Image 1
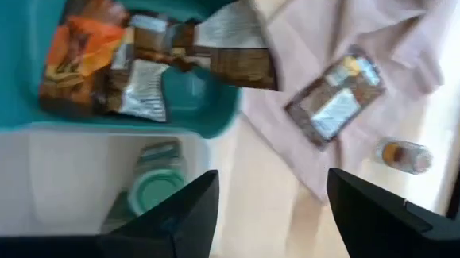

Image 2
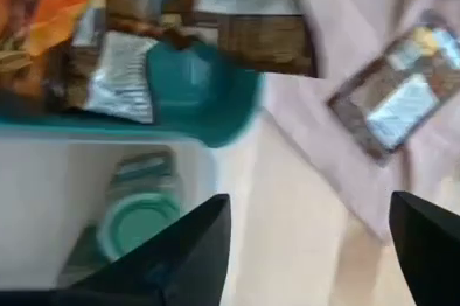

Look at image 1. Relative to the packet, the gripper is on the left.
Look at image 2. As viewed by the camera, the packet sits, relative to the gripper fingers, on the right.
